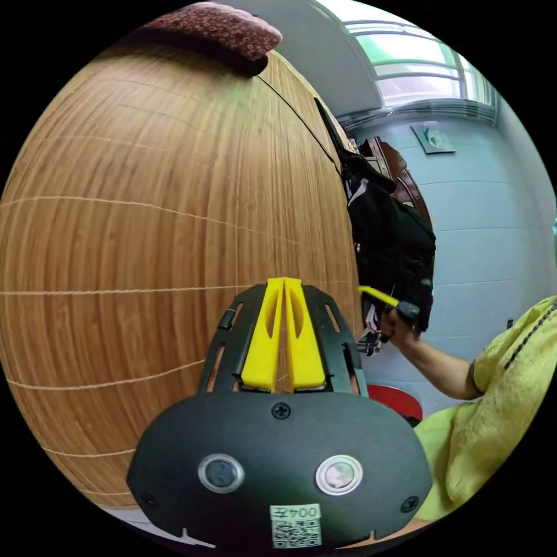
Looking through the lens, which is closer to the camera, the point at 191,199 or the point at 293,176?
the point at 191,199

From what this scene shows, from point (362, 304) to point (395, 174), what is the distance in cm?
177.6

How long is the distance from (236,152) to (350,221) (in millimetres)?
653

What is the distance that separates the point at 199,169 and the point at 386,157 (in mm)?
2311

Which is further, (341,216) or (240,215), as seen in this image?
(341,216)

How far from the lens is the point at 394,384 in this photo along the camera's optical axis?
56.69 inches

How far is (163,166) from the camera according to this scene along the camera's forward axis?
0.107m

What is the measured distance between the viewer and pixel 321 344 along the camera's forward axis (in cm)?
7.6

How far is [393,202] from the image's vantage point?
638 millimetres

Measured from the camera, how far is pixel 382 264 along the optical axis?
69.1 centimetres

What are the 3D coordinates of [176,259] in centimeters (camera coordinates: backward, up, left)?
(-12.5, 2.1, 9.0)

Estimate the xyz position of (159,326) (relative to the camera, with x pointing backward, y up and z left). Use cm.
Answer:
(-11.0, -3.5, 9.8)

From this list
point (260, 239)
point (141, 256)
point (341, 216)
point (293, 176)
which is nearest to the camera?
point (141, 256)

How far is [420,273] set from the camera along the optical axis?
0.654m

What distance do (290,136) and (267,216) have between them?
0.276 metres

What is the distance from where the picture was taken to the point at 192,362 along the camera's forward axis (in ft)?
0.422

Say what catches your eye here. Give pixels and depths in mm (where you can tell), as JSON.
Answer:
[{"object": "folded red patterned cloth", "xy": [220, 26]}, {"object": "woven bamboo mat", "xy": [174, 202], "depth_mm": 122}]

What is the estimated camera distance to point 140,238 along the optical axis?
3.92 inches
